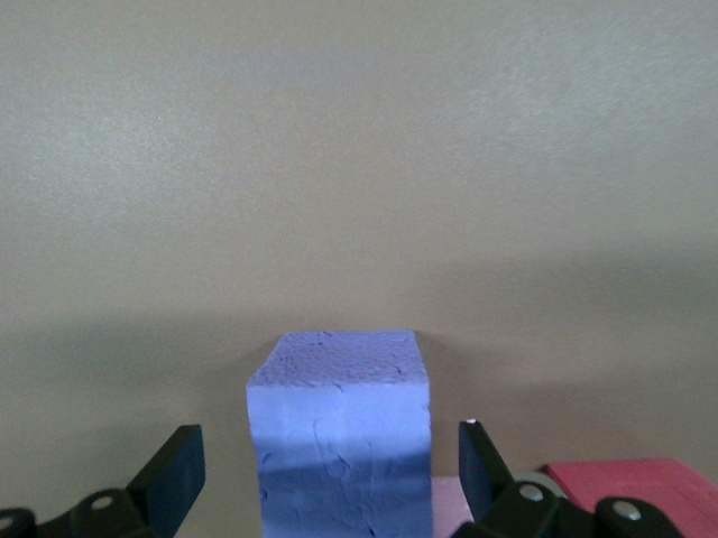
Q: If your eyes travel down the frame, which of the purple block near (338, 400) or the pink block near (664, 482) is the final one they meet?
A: the pink block
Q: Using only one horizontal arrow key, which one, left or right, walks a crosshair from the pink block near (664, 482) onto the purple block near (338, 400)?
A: left
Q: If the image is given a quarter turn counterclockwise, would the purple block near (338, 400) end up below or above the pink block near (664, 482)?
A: below
